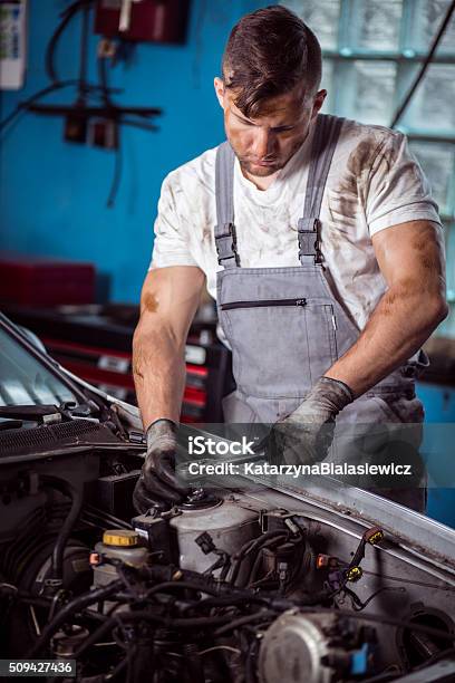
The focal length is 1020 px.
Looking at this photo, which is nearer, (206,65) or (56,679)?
(56,679)

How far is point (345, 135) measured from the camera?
8.24ft

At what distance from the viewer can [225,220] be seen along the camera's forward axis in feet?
8.55

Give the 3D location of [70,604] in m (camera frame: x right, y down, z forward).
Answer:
(-0.26, 0.44, 1.70)

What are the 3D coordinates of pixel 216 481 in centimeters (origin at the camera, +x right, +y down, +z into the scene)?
(-2, 29, 214)

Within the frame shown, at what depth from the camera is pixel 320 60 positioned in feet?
7.80

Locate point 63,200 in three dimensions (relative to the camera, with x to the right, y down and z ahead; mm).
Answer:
(-910, -781, 5645)

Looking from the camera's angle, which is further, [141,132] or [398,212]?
[141,132]

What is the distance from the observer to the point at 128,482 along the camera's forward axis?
210 centimetres

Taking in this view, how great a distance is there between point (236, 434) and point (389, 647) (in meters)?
0.85

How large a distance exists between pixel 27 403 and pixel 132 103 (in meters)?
3.11

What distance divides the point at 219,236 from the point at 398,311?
54cm

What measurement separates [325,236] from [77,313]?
2638 mm

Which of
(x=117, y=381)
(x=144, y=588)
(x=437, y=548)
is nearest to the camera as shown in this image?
(x=144, y=588)

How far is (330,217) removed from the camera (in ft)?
8.14

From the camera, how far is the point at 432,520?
207cm

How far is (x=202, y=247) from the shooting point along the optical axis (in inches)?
105

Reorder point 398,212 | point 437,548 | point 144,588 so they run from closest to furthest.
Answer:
point 144,588 < point 437,548 < point 398,212

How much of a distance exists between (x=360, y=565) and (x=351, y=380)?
17.2 inches

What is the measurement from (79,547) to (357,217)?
3.46 feet

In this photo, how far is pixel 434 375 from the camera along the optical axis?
4.07 m

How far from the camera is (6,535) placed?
6.22ft
